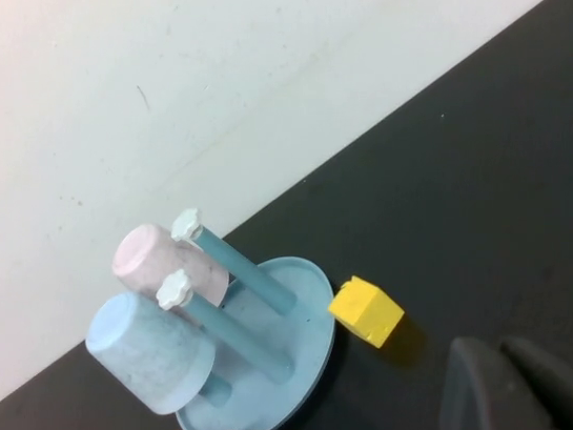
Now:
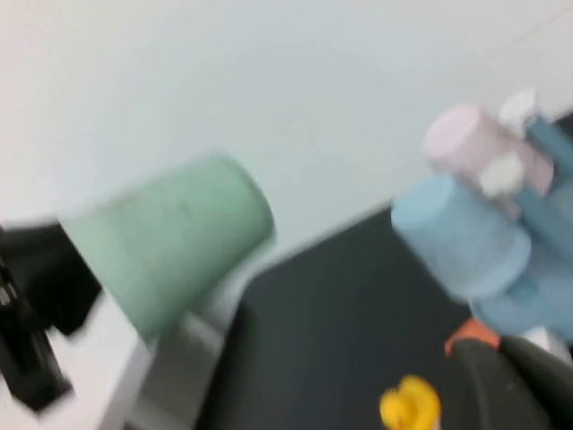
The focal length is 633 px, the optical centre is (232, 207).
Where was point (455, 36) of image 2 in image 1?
[140, 162]
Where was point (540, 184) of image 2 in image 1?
[218, 292]
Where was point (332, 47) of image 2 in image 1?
[25, 176]
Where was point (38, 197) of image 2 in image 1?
out of view
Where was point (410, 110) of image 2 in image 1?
[111, 231]
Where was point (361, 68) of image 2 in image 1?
[57, 194]
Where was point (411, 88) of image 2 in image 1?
[109, 211]
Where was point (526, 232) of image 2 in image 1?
[208, 340]
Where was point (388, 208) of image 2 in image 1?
hidden
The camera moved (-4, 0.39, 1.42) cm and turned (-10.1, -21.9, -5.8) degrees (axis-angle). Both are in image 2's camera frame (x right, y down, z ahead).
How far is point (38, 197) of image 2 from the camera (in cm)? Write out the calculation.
In image 1: out of view, so can't triangulate
Depth ~ 80.4 cm
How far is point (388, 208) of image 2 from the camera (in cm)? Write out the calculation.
In image 1: hidden, so can't triangulate
Depth ~ 63.0 cm
